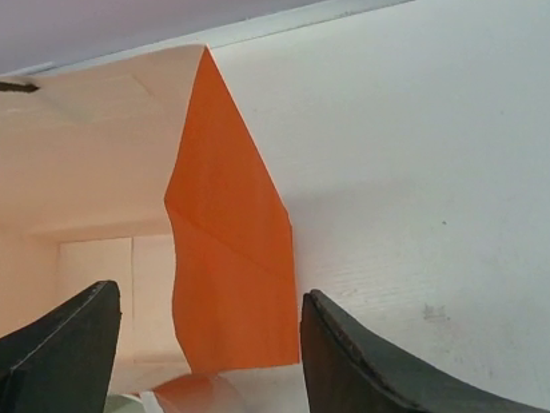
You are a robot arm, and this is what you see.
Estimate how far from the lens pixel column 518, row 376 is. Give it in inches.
15.1in
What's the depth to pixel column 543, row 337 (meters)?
0.388m
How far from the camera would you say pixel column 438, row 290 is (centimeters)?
40.6cm
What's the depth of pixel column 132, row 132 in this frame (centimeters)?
24.2cm
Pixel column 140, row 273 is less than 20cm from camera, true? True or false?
false
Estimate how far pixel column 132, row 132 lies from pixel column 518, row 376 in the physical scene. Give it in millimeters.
319mm
